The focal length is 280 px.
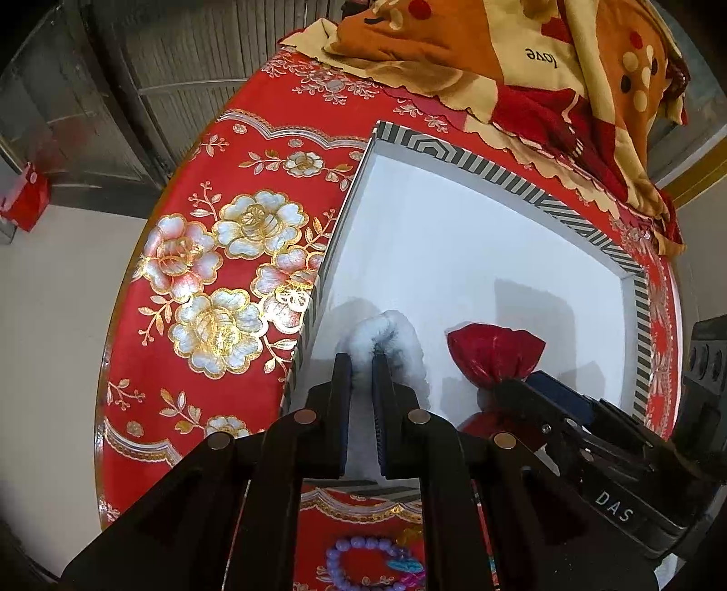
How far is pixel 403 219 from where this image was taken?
7.50 inches

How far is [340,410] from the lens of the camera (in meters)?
0.083

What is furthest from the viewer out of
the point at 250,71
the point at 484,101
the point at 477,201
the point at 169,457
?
the point at 250,71

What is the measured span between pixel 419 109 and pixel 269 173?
16.7 cm

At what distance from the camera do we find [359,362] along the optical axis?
119 mm

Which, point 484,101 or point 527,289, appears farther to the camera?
point 484,101

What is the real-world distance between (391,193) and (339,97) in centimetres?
13.3

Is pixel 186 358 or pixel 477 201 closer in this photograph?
pixel 186 358

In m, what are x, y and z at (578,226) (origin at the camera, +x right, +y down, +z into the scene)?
(0.201, -0.065, 0.194)

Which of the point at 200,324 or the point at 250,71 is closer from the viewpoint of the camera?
the point at 200,324

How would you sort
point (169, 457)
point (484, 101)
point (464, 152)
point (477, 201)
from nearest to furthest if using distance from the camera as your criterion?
1. point (169, 457)
2. point (464, 152)
3. point (477, 201)
4. point (484, 101)

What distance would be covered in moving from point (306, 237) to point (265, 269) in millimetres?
35

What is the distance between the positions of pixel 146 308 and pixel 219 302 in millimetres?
52

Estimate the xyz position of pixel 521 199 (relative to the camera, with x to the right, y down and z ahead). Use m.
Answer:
(0.136, -0.082, 0.196)

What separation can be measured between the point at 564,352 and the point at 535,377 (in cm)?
6.1

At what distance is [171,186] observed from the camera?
161 mm

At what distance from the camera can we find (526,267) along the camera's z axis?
19.8 centimetres

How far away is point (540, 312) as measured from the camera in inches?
7.49

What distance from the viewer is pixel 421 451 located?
0.224 ft

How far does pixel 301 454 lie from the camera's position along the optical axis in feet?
0.218

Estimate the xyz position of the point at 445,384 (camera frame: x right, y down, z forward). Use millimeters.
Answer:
(54, 55, 165)

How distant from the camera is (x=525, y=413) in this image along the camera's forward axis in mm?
120

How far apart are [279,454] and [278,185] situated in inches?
7.06
